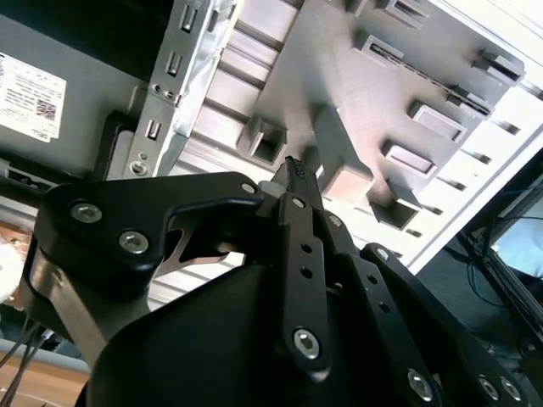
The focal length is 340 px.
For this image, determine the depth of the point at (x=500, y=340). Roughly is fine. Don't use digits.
One hundred eighty-eight centimetres.
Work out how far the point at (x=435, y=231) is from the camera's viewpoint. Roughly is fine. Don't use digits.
Forty-three centimetres.
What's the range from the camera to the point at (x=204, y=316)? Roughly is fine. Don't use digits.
Seven centimetres.
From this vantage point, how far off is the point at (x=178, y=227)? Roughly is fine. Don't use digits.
Ten centimetres.
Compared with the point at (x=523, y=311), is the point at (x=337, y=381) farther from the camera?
No.
